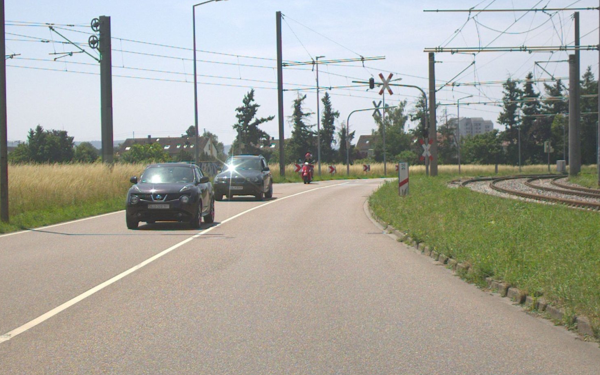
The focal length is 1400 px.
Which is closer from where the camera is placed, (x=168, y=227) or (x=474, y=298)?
(x=474, y=298)

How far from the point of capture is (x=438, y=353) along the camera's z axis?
39.3 feet

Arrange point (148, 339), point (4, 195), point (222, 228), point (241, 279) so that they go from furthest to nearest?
1. point (4, 195)
2. point (222, 228)
3. point (241, 279)
4. point (148, 339)

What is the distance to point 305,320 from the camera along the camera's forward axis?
14.3 meters

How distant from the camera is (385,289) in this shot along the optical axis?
1800 centimetres

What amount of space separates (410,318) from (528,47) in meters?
46.2

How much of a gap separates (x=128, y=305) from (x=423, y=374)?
5.85 meters

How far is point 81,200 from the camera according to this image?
144 ft

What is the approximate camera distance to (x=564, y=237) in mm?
19384

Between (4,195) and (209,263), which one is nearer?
(209,263)

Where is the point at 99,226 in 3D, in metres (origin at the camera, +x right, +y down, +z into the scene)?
(-4.92, 0.95, 34.16)

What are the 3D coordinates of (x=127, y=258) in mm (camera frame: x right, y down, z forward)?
(-2889, 1184, 23359)

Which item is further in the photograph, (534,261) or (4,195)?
(4,195)

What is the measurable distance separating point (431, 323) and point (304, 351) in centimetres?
263

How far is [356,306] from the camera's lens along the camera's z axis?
15.8 m

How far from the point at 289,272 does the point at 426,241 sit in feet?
19.7

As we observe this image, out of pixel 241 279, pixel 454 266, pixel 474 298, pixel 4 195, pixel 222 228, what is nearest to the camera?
pixel 474 298

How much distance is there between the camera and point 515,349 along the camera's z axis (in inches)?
484

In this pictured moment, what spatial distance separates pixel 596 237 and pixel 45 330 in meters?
7.52

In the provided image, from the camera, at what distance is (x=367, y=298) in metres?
16.7

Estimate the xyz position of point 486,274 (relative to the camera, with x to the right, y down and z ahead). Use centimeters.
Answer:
(250, 116, 1875)

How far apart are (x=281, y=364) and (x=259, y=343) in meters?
1.18

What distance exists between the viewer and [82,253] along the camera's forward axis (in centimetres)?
2450
